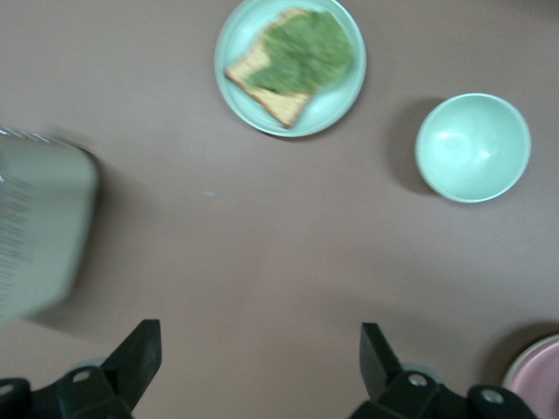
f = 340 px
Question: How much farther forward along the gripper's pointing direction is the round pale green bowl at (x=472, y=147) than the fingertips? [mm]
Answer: 305 millimetres

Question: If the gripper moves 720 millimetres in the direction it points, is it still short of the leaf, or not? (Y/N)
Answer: N

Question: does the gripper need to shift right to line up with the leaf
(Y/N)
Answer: Y

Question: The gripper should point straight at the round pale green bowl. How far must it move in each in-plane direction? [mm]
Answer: 269 millimetres right, 126 millimetres up

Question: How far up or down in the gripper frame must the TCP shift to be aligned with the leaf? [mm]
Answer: 229 millimetres up

